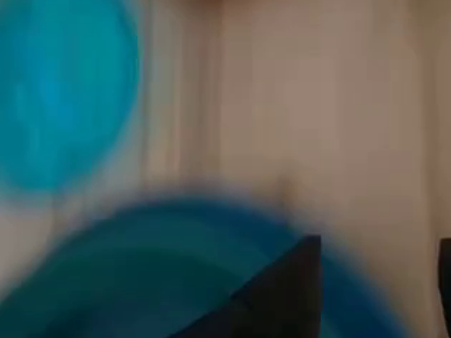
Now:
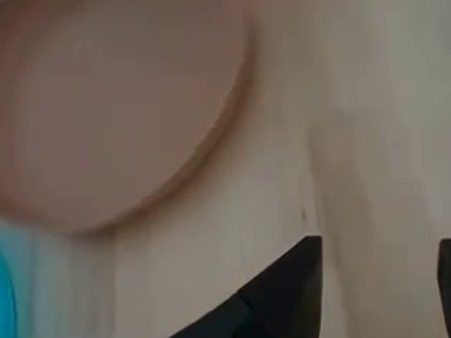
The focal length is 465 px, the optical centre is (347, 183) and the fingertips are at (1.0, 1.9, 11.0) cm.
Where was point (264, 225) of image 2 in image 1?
[358, 15]
